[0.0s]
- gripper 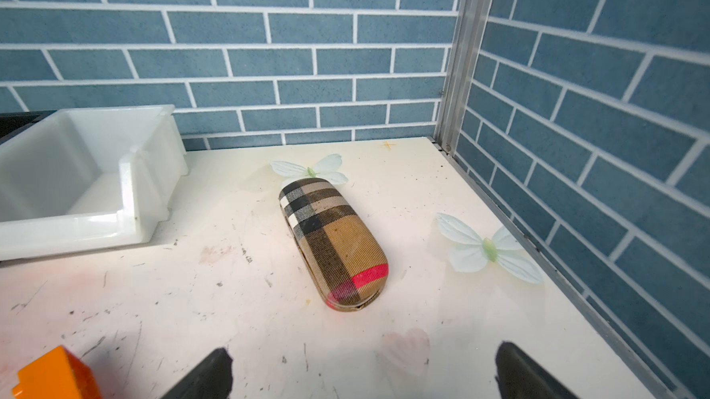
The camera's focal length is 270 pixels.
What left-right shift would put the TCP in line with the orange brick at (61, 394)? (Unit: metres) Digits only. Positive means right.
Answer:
-0.166
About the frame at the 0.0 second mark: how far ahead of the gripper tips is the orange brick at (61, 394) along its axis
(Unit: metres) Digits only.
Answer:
0.026
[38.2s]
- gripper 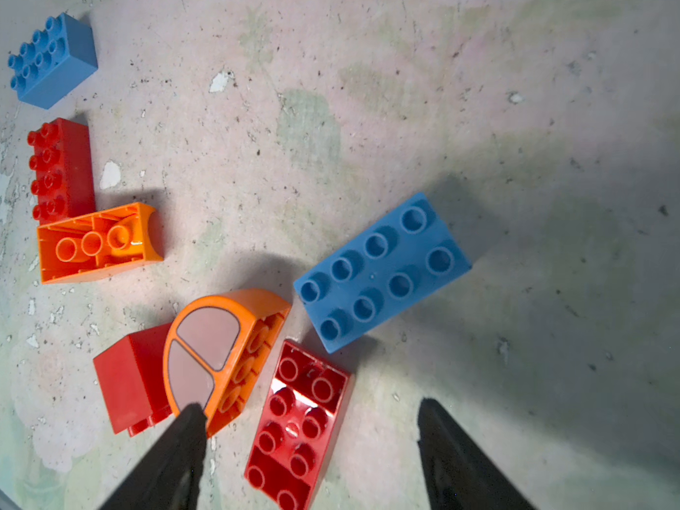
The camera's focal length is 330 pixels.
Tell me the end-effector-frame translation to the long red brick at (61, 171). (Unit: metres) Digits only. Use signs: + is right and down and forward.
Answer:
[-0.161, -0.022, 0.145]
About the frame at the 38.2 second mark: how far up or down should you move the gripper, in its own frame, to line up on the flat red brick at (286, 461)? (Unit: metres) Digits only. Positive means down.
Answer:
0.060
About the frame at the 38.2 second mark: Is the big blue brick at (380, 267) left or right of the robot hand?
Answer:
right
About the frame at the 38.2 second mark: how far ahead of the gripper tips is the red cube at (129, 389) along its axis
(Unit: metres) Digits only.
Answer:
0.051
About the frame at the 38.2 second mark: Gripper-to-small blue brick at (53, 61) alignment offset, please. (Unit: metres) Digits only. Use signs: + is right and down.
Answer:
[-0.174, -0.082]
